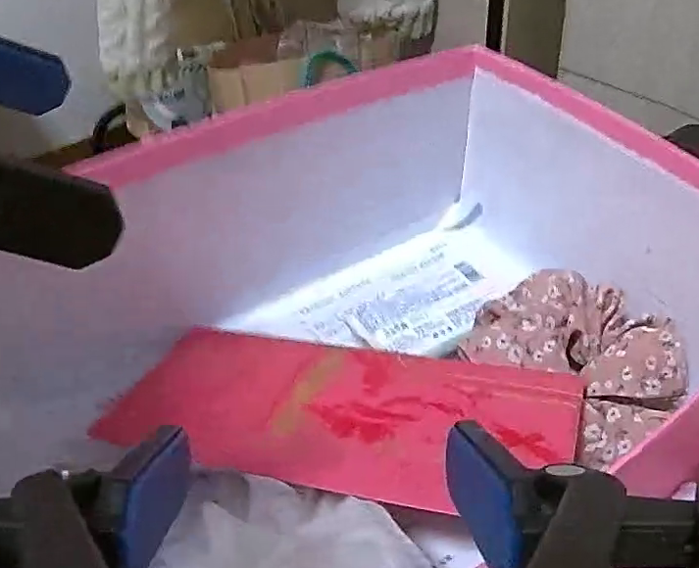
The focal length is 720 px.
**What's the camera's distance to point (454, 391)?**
approx. 279 millimeters

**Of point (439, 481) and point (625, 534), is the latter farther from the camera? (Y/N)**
N

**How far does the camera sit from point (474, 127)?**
approx. 376 millimeters

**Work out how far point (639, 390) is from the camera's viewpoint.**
approx. 281 millimeters

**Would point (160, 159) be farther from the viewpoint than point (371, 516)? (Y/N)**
Y

